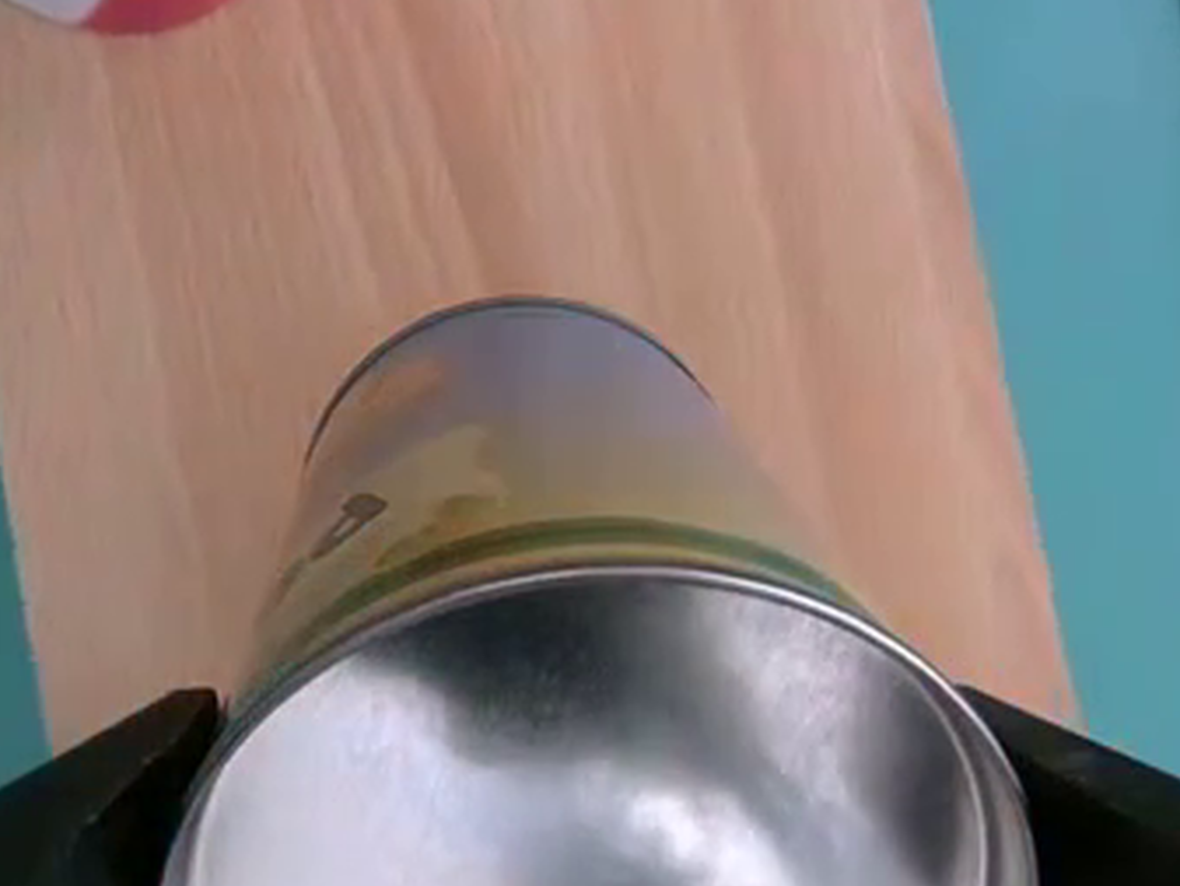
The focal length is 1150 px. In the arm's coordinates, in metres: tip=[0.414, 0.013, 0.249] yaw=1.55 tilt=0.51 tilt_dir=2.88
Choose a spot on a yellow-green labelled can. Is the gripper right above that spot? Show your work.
Yellow-green labelled can: at (537, 492)
Spot straight below the gripper: (603, 751)
Error right in the image ≈ -0.010 m
Error up in the image ≈ 0.020 m
Image right, in the arm's axes = (cos(yaw), sin(yaw)) = (cos(1.55), sin(1.55)) = (0.021, 1.000)
Image up, in the arm's axes = (-sin(yaw), cos(yaw)) = (-1.000, 0.021)
Move = error right · image right + error up · image up = -0.010 · (0.021, 1.000) + 0.020 · (-1.000, 0.021) = (-0.020, -0.010) m
Goal = tip + move = (0.414, 0.013) + (-0.020, -0.010) = (0.394, 0.003) m
Length of the move = √((-0.020)² + (-0.010)²) = 0.022 m
Lined up (within 0.02 m)? 0.022 ≥ 0.02, so no
